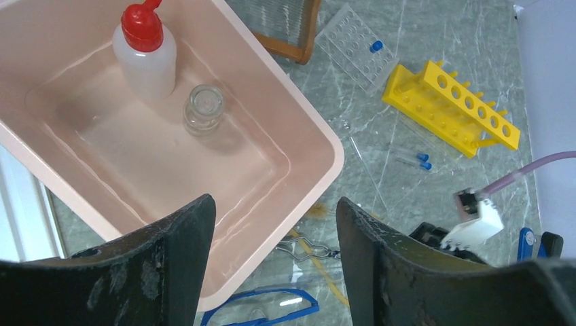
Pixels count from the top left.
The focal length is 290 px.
Which way to the red-nozzled squeeze bottle @ (144, 64) from the tool tip, left or right? Tell me briefly.
Answer:
Left, I think.
If the end effector travels 7 cm straight along where it's pointed, does it stop short of the pink bin @ (136, 157)? Answer yes or no.
Answer:
Yes
If the hand keeps moving straight where it points, how far until the fingertips are level with the red-nozzled squeeze bottle @ (144, 64) in centimetres? Tell me briefly.
Answer:
About 17.3 cm.
How far should the hand move laterally to line up with the pink bin @ (136, 157) in centimetres? Answer in a sentence.
Answer:
It's 18.2 cm left.
